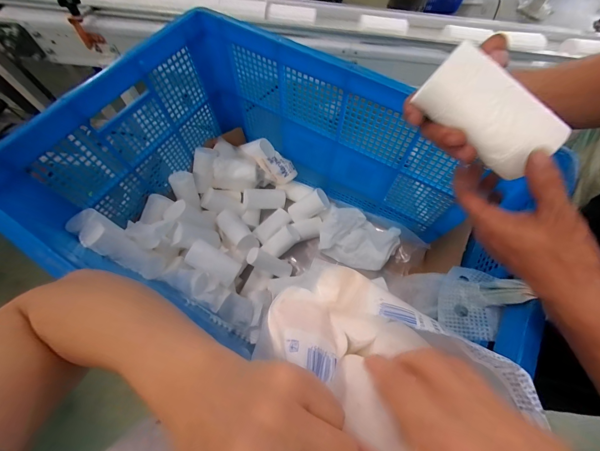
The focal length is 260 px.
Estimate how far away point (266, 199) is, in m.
0.874
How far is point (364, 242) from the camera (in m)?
0.776
